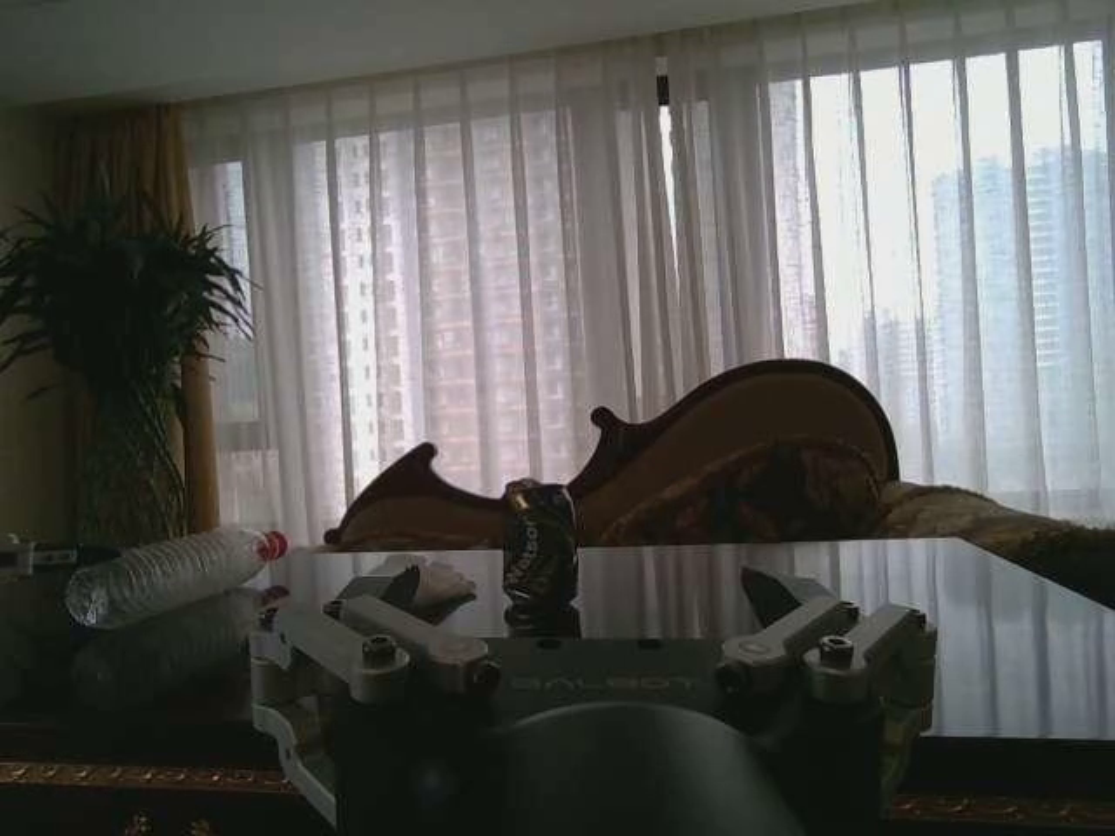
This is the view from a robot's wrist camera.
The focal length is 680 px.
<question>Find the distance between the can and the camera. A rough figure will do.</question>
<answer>Around 21 inches.</answer>
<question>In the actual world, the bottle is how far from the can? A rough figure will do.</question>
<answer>I'd say 13 inches.</answer>
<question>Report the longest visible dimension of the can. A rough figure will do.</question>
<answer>4 inches or so.</answer>
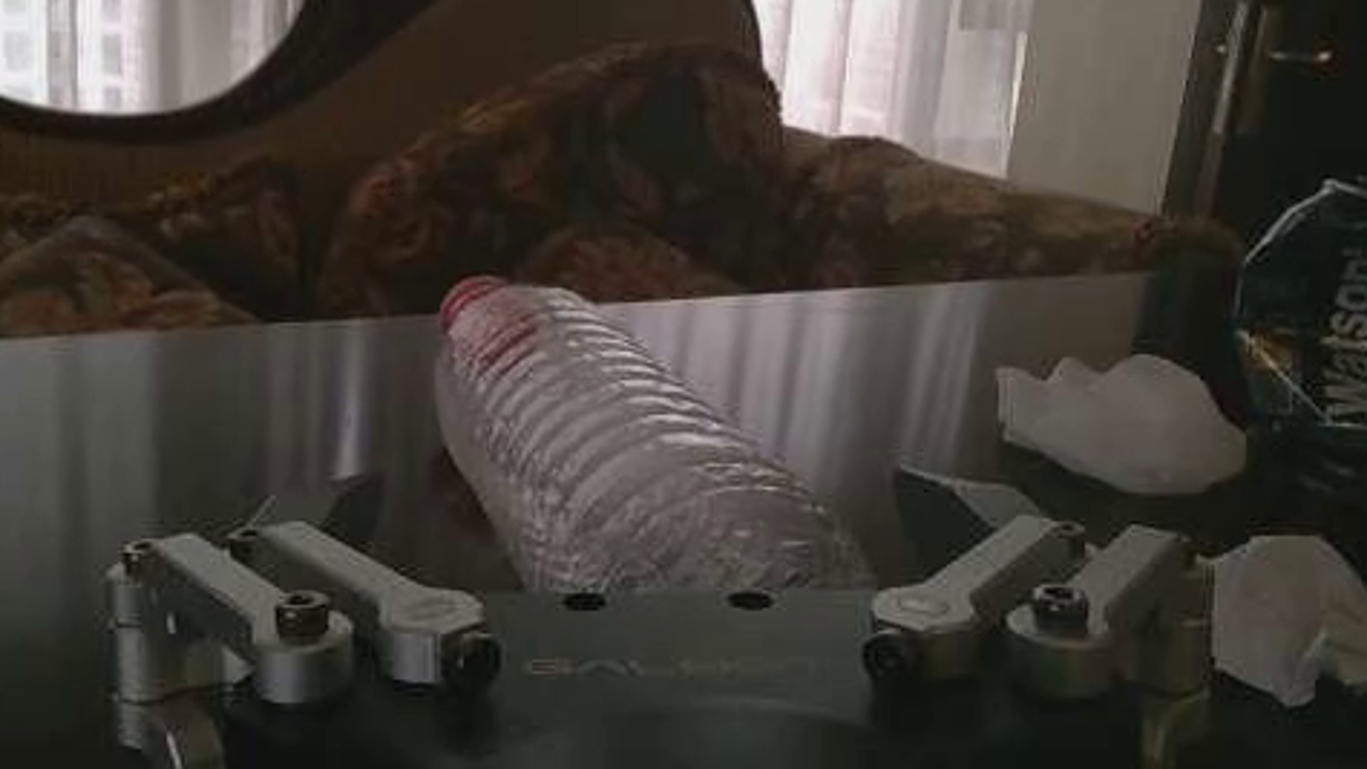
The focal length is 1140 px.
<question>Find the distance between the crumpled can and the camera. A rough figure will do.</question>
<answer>Around 17 inches.</answer>
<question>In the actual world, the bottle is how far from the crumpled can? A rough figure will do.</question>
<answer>I'd say 14 inches.</answer>
